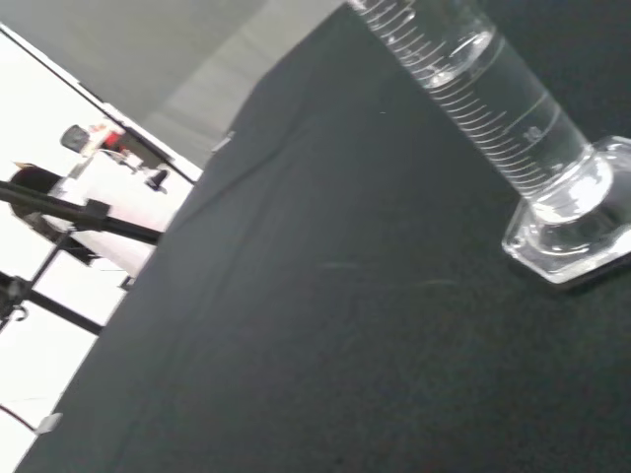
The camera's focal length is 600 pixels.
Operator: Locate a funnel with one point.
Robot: I can't see the funnel here.
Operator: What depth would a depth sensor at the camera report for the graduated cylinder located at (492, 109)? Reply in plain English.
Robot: It's about 179 mm away.
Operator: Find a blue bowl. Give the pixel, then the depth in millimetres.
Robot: I don't see a blue bowl.
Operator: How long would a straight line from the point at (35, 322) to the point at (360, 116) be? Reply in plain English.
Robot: They're about 2179 mm apart.
